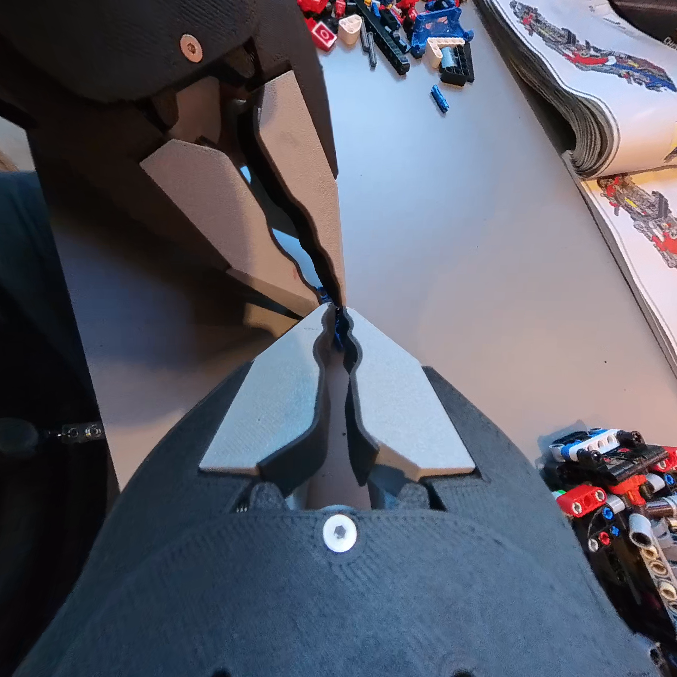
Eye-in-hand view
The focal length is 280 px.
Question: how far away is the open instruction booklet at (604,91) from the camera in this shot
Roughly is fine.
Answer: 23 cm

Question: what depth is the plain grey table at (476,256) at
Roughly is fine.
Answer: 20 cm

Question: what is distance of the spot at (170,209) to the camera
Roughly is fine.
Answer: 9 cm

